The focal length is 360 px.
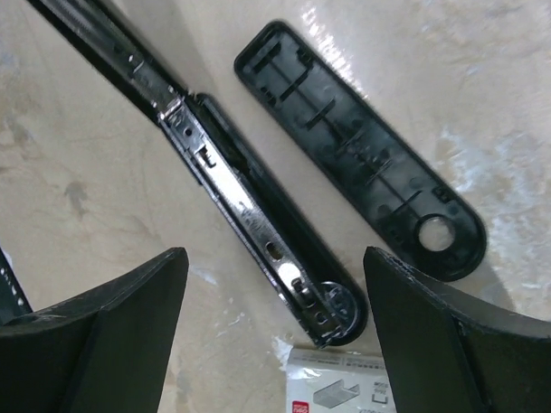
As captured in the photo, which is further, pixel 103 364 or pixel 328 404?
pixel 328 404

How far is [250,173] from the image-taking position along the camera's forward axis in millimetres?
177

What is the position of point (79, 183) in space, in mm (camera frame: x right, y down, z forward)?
(-121, -14, 219)

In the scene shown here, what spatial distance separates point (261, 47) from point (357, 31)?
50 millimetres

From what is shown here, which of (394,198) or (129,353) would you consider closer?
(129,353)

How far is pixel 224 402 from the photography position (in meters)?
0.20

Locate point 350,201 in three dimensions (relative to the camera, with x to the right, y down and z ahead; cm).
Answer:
(3.8, -0.2, 18.2)

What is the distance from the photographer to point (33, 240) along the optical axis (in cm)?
22.8

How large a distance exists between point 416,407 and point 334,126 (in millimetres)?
129

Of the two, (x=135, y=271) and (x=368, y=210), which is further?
(x=368, y=210)

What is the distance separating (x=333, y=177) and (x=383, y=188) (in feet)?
0.08

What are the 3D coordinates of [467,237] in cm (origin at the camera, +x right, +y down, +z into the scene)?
(9.2, 1.5, 16.9)

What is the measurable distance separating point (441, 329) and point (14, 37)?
28.1 centimetres

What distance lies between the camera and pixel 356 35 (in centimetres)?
17.9

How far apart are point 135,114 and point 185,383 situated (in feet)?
0.53

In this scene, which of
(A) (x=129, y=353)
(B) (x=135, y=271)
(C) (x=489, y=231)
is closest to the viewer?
(A) (x=129, y=353)

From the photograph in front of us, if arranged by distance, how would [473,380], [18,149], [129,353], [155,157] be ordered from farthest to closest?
[18,149] → [155,157] → [129,353] → [473,380]

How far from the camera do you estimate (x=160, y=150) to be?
0.21 m

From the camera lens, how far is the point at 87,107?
0.705ft

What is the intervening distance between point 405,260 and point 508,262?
0.158 feet

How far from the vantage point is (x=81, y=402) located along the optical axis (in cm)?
7.1

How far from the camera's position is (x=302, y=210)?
18.9 cm

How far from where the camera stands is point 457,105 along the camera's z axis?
0.17 meters
